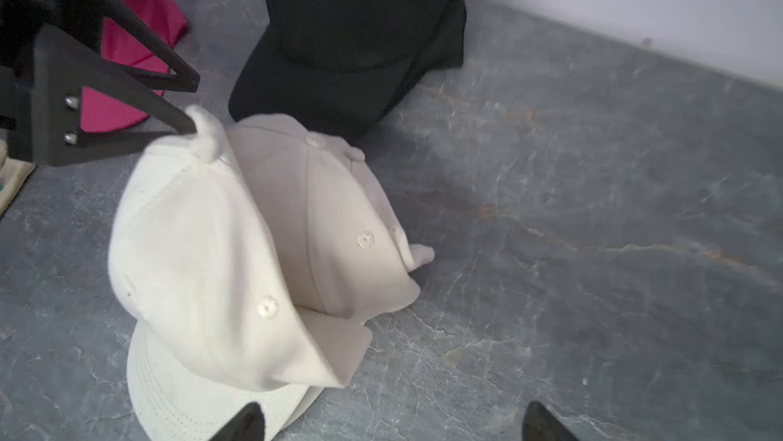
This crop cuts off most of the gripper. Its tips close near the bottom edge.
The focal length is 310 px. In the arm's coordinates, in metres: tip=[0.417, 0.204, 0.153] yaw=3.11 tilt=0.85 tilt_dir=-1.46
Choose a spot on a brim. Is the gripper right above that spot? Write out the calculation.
Brim: pixel (336, 102)
Spot straight below the gripper: (421, 398)
Error right in the picture ≈ -0.067 m
Error up in the picture ≈ 0.228 m
Picture right, in the arm's axes = (cos(yaw), sin(yaw)) = (cos(3.11), sin(3.11)) = (-1.000, 0.032)
Picture up, in the arm's axes = (-sin(yaw), cos(yaw)) = (-0.032, -1.000)
Move = error right * picture right + error up * picture up = -0.067 * (-1.000, 0.032) + 0.228 * (-0.032, -1.000) = (0.060, -0.230) m
New position = tip + move = (0.417, 0.204) + (0.060, -0.230) = (0.477, -0.026) m
Distance to move = sqrt(0.060^2 + (-0.230)^2) = 0.238 m
Lined up (within 0.02 m)? 0.238 >= 0.02, so no
